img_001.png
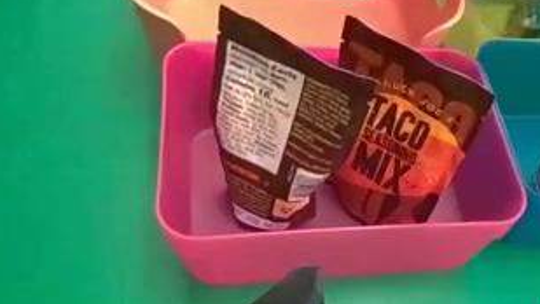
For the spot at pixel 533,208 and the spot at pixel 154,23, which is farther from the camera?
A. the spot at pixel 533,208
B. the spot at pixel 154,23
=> B.
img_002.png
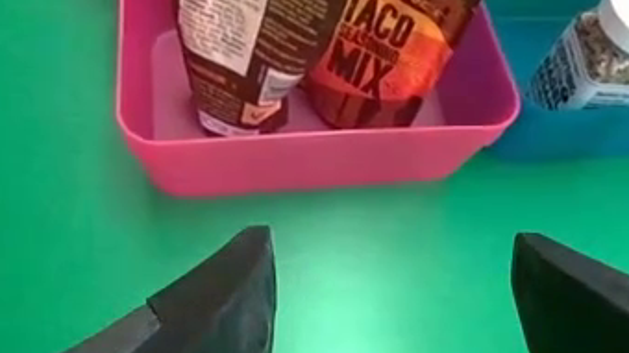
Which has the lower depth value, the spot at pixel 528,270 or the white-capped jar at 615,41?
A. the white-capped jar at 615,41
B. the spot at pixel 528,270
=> B.
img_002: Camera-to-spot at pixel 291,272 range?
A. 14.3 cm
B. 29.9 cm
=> B.
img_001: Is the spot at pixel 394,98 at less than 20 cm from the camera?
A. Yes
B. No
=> B.
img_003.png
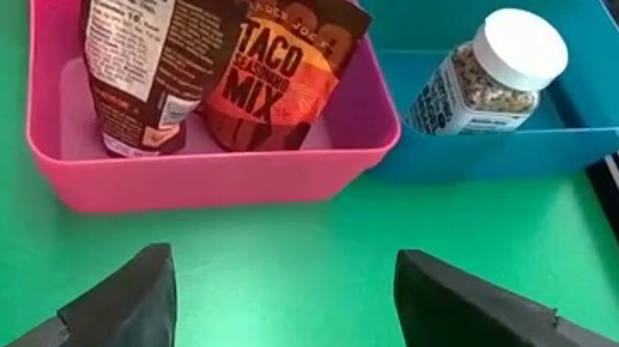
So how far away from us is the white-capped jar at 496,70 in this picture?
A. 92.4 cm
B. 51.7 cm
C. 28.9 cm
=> C.
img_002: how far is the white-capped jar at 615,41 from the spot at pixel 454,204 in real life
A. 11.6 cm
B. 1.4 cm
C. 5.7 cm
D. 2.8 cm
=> A.
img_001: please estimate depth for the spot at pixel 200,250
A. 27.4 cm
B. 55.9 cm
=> A.
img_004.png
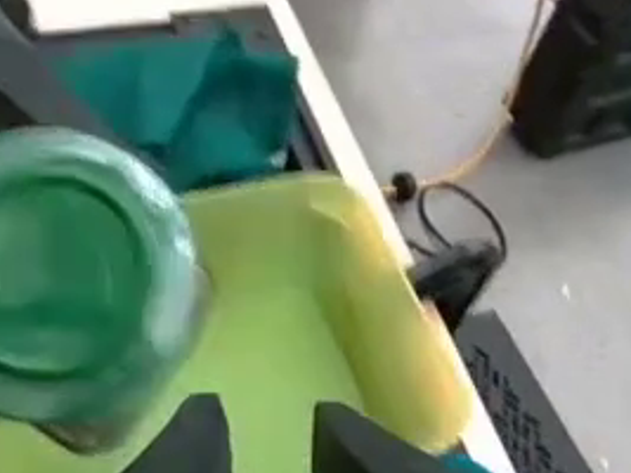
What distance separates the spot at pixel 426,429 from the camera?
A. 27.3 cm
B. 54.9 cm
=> A.
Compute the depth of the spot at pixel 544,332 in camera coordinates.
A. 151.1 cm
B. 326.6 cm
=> A.
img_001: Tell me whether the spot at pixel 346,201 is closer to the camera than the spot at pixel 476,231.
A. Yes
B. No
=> B.
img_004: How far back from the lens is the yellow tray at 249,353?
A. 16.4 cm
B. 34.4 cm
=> B.
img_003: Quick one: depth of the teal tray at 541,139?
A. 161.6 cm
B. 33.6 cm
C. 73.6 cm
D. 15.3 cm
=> B.
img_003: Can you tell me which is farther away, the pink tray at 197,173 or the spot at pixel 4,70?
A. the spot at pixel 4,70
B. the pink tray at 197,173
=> A.
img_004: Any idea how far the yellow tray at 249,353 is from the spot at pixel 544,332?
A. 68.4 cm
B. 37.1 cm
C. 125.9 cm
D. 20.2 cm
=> C.
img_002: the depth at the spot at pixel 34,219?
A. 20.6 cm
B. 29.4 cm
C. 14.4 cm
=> B.
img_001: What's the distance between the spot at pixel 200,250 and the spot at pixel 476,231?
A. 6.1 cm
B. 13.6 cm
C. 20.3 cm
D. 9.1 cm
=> B.
